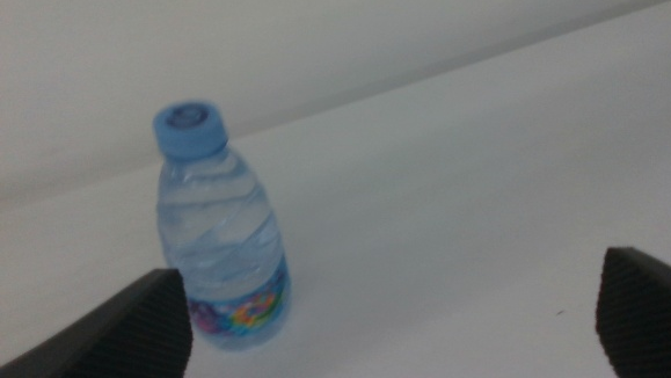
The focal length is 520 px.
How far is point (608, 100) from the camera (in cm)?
54.3
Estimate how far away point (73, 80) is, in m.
0.458
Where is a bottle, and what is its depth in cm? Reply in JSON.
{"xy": [220, 234], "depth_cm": 27.4}
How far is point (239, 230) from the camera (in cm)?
27.7
